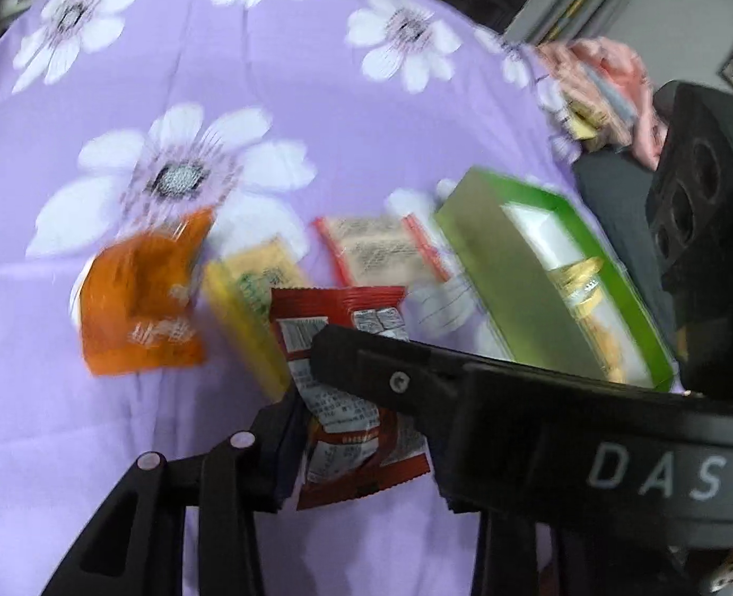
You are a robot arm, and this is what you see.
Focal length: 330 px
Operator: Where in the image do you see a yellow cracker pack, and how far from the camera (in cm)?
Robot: (255, 290), 16.8 cm
